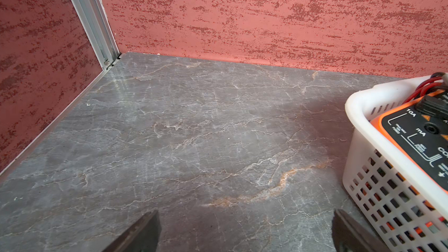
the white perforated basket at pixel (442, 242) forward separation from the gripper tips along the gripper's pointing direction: 8 mm.
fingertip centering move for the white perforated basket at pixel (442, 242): Right by 130 mm / down by 33 mm.
